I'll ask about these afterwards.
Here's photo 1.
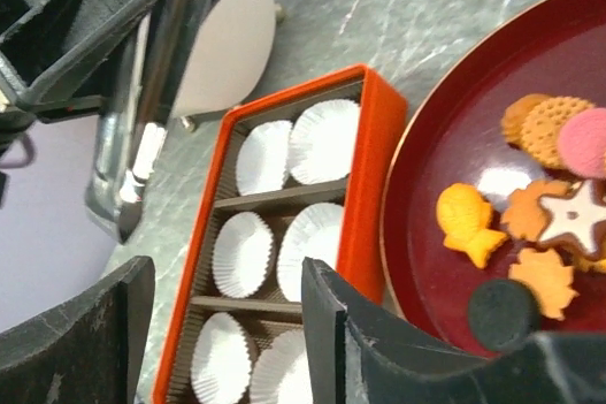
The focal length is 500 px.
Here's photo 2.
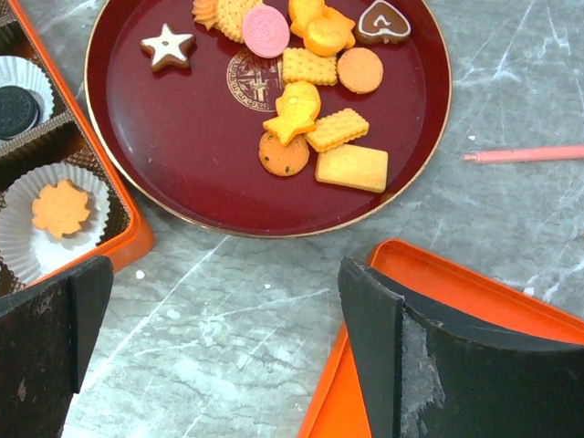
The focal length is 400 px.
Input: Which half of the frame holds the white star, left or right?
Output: left
